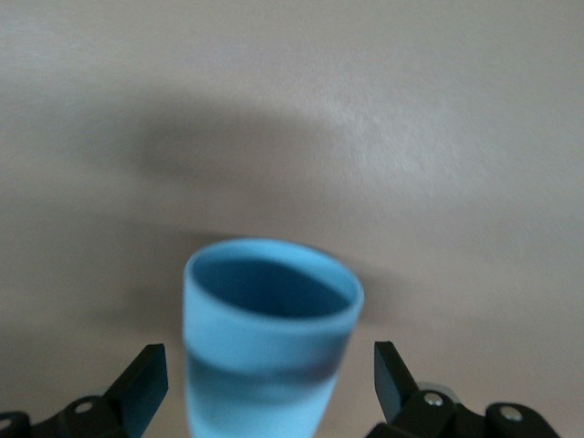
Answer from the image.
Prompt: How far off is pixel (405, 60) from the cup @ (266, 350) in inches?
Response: That's roughly 5.7 in.

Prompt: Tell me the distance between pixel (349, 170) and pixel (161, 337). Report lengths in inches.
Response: Around 5.6 in, point to point.

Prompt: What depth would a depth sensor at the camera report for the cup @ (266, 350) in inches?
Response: Estimated at 5.0 in.

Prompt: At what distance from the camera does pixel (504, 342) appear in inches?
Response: 7.9 in, roughly.

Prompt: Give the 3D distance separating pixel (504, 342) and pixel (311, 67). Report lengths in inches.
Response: Looks like 7.3 in.

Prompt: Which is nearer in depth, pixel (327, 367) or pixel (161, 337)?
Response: Should be pixel (327, 367).

